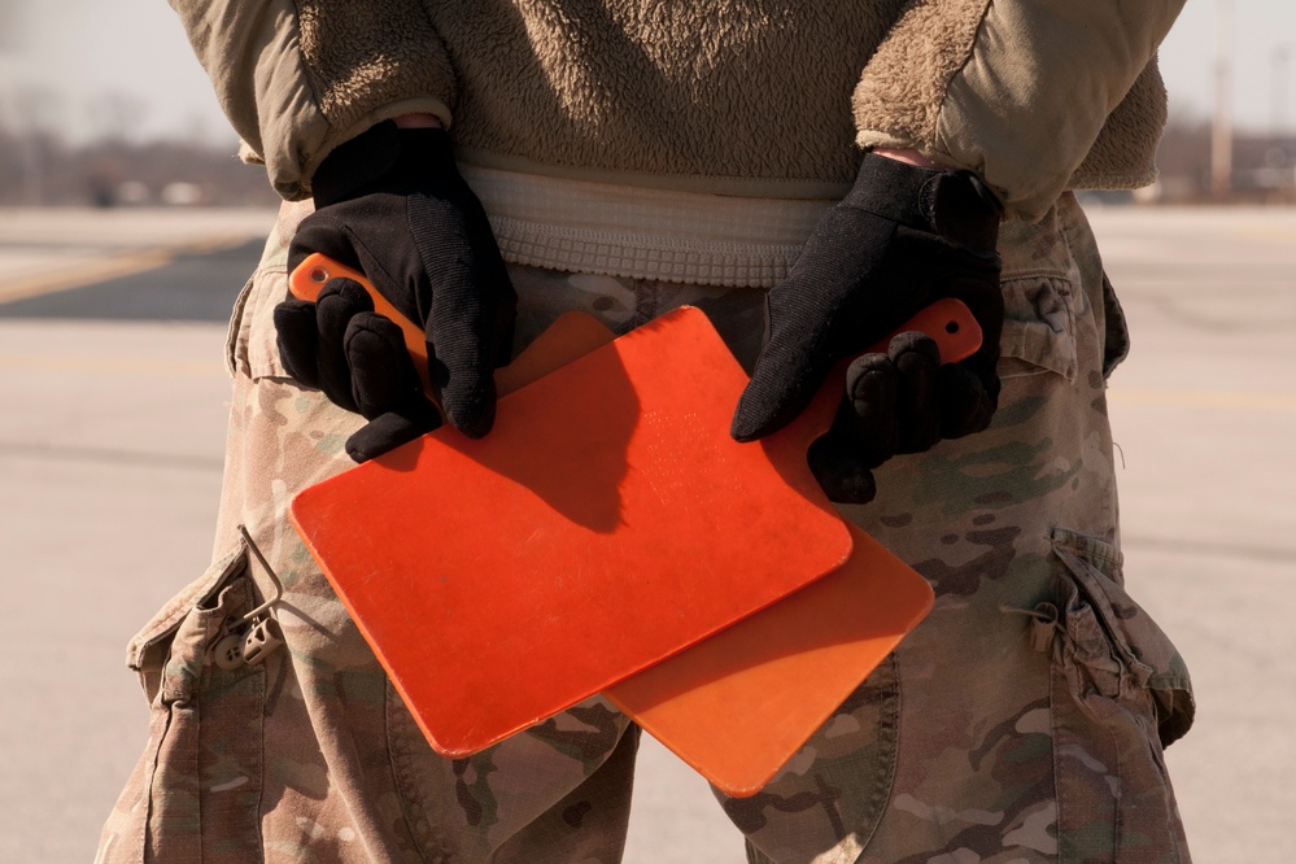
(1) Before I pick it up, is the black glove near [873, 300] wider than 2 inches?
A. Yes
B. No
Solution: A
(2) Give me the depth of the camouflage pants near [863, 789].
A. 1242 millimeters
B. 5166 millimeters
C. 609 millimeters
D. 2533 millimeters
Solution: A
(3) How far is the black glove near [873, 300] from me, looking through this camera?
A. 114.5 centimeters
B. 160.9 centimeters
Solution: A
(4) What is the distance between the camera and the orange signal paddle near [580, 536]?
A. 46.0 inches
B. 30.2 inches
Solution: A
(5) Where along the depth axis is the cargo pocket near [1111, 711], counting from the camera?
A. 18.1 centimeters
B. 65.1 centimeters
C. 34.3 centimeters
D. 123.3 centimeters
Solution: D
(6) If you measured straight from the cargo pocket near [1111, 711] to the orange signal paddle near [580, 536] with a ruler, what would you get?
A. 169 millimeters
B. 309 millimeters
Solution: B
